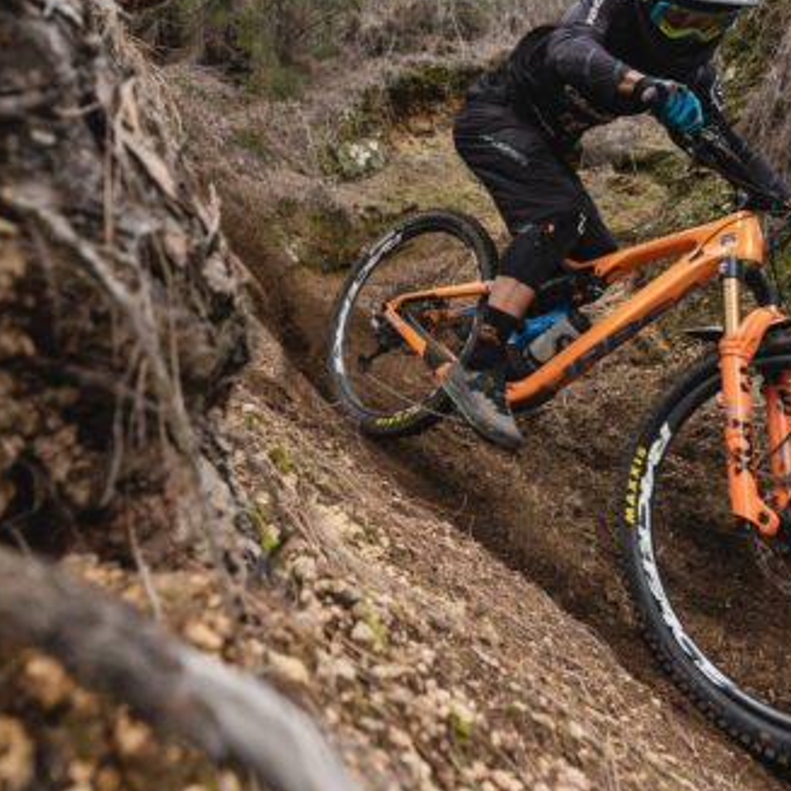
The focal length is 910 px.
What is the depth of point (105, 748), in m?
0.830
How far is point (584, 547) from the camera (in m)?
2.108
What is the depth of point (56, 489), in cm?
100.4
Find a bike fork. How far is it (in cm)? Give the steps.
Position in the image: (743, 414)
Endpoints: (736, 279), (770, 535)
Size in the image = √((770 - 736)² + (535 - 279)²) = 258 px
Actual size ≈ 48.6 cm
Depth = focal length · actual size / size in the image = 910 · 48.6 / 258 = 171.4 cm
